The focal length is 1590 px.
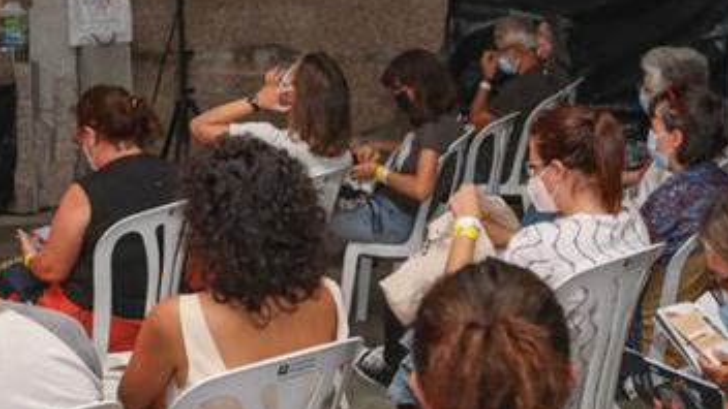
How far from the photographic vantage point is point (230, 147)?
9.60 feet

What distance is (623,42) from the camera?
7.64 meters

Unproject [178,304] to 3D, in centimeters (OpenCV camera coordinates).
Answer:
(-33, 18, 280)

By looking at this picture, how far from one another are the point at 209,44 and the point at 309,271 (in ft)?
16.7

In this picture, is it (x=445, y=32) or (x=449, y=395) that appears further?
(x=445, y=32)

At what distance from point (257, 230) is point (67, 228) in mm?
1210

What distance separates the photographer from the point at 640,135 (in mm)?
7638

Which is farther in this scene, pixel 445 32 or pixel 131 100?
pixel 445 32

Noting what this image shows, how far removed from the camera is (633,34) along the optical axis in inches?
300

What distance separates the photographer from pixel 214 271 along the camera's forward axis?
2799 millimetres

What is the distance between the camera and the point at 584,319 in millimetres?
3377

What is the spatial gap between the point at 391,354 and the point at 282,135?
124 centimetres

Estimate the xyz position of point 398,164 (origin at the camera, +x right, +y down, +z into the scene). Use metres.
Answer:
(0.11, -0.13, 5.09)

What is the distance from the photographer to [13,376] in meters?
2.51

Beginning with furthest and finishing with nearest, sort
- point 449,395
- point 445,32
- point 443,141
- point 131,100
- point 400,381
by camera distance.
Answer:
1. point 445,32
2. point 443,141
3. point 131,100
4. point 400,381
5. point 449,395

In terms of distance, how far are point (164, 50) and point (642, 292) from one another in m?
4.62

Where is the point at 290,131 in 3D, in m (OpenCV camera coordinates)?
(-0.23, -0.23, 4.86)

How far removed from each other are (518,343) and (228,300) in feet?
3.58

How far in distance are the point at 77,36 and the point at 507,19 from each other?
2.28m

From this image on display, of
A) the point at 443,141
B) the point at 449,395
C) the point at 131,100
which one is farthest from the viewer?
the point at 443,141

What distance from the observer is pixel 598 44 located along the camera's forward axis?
7.65 m

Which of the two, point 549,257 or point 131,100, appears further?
point 131,100

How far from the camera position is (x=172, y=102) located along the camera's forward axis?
26.0ft
